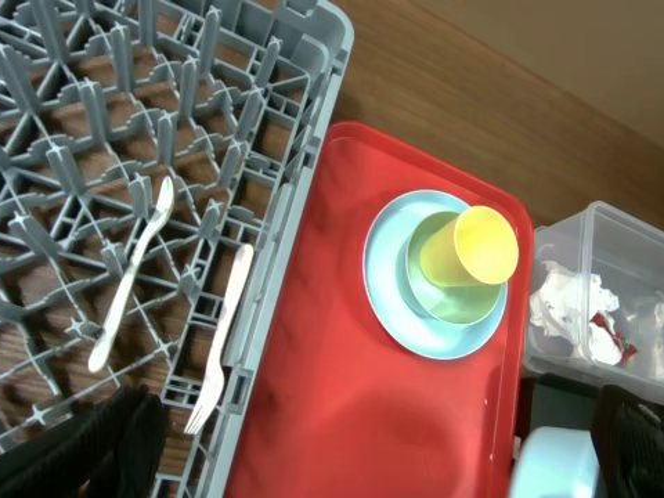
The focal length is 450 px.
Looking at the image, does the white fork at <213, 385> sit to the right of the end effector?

No.

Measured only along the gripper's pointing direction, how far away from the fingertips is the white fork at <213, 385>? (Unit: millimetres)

Around 199mm.

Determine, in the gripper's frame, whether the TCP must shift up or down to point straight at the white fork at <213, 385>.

Down.

